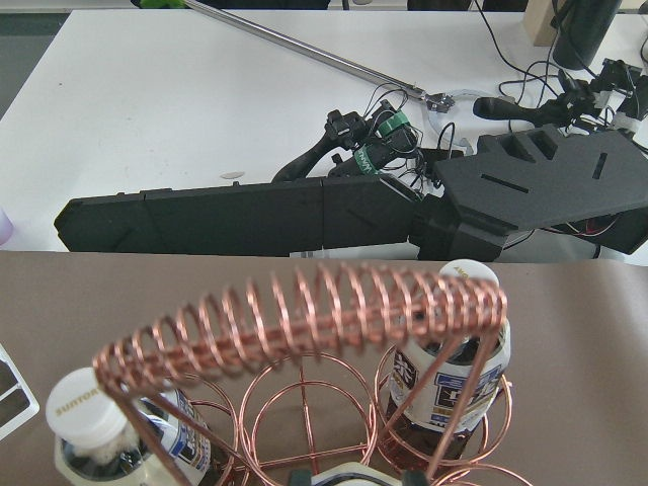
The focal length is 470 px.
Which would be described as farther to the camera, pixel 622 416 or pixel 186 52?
pixel 186 52

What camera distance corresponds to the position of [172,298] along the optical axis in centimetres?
46.7

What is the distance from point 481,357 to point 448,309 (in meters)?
0.10

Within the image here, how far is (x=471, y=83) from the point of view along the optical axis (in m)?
0.84

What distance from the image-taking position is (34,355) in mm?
433

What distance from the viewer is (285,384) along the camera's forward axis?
418 millimetres

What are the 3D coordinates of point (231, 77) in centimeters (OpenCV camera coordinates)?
(-16.8, -30.4, 85.1)

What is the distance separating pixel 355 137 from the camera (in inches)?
24.58

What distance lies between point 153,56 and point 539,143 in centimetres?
70.5

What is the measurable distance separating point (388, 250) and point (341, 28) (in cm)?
56.5

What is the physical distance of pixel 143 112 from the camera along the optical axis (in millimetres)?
795

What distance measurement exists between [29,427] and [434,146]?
626 millimetres

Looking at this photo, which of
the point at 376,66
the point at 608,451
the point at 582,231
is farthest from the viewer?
the point at 376,66

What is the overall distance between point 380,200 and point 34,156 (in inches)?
22.11

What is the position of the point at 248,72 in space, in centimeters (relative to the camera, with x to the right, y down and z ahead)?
(-13.9, -31.7, 86.2)

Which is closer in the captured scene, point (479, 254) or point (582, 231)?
point (479, 254)

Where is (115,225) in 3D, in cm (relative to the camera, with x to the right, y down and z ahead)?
(-22.4, -2.2, 50.6)

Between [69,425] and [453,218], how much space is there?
0.42 m

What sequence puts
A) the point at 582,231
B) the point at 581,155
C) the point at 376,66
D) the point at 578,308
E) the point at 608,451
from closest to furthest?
the point at 608,451 → the point at 578,308 → the point at 581,155 → the point at 582,231 → the point at 376,66

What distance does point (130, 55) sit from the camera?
2.934 feet

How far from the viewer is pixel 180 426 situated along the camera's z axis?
246 millimetres

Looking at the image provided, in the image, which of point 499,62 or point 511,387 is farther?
point 499,62

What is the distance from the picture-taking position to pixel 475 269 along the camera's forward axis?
0.786 feet
